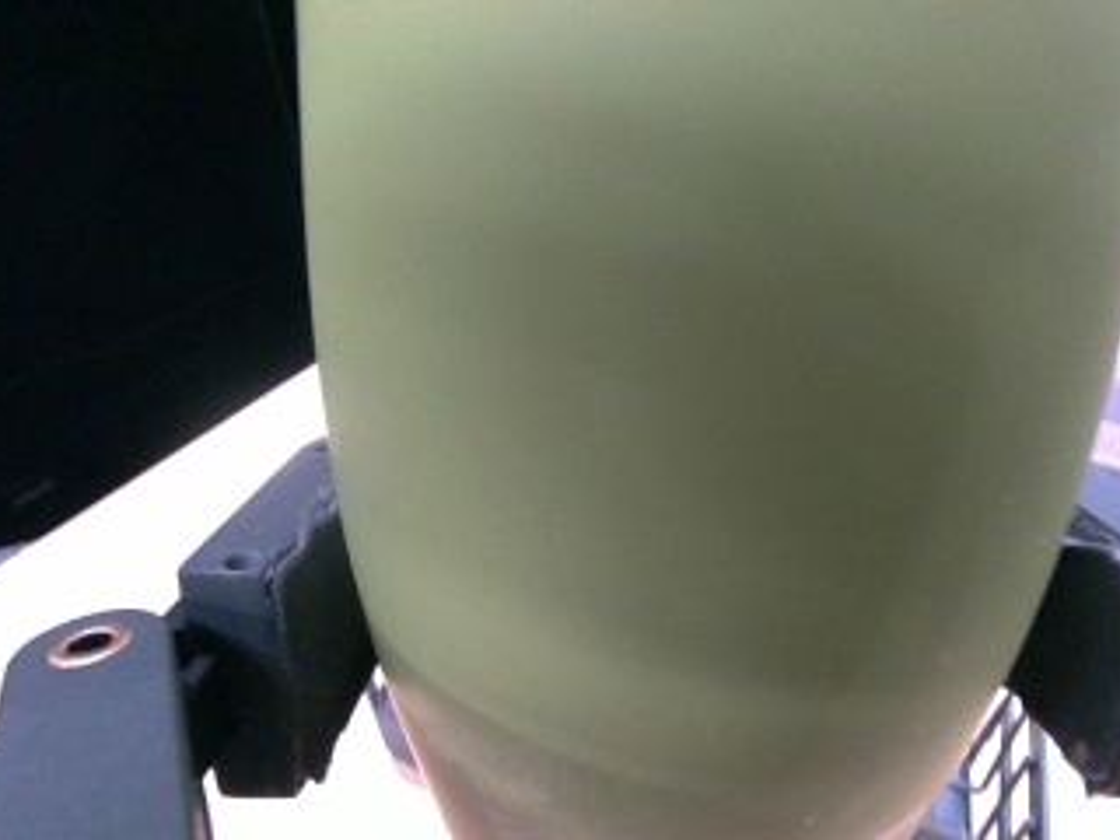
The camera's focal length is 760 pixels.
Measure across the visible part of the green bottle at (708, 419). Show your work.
True size ≈ 5.9 cm
Edges: (327, 419), (1097, 419)
Size in pixels = 1097 − 327 = 770 px
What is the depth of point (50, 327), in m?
0.980
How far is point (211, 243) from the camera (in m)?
1.154
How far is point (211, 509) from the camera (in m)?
0.452
